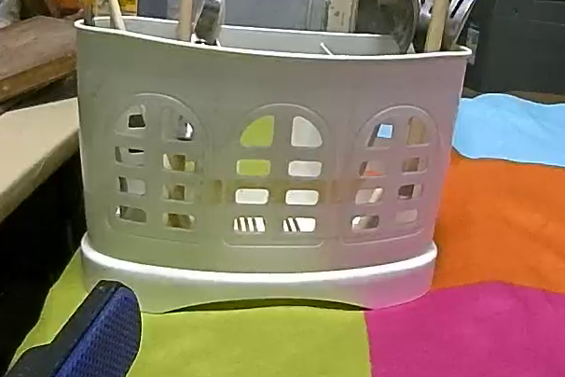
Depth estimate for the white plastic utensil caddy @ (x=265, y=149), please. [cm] 23.6 cm, roughly.
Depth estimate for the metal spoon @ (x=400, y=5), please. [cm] 28.4 cm, roughly.
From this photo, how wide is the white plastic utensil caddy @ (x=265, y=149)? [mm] The white plastic utensil caddy @ (x=265, y=149): about 175 mm.
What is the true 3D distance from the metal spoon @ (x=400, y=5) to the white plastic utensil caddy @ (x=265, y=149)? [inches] The distance is about 4.1 in.
